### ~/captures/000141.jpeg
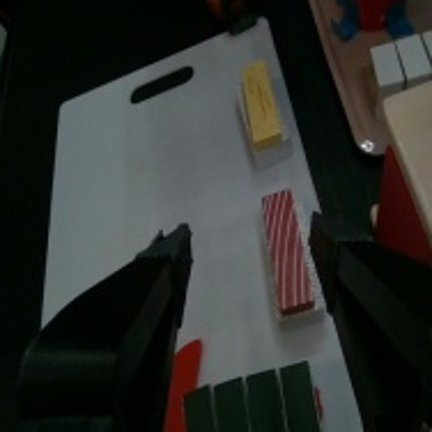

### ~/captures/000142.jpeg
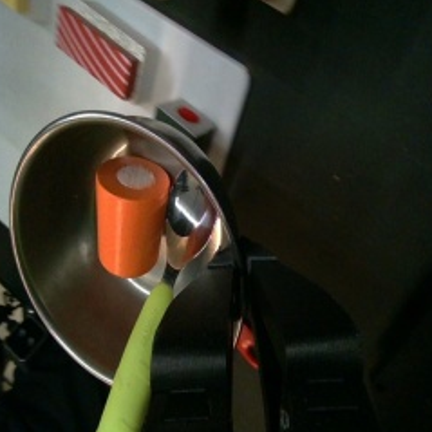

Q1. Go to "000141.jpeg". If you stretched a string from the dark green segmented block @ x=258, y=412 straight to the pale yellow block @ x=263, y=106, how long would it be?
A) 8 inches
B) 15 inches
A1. A)

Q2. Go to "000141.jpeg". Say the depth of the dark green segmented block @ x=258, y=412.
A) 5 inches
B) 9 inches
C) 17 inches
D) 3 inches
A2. B)

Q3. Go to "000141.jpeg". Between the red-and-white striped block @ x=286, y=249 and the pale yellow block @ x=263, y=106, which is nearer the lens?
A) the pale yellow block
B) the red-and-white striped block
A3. B)

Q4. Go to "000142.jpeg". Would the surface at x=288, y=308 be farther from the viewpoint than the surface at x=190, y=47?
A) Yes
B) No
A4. B)

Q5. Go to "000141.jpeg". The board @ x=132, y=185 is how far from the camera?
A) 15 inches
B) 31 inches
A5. A)

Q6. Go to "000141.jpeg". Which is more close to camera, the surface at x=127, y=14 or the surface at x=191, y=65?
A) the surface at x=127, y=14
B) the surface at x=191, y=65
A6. B)

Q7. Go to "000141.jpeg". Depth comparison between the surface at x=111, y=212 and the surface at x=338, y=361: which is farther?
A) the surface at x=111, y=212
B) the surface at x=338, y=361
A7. A)

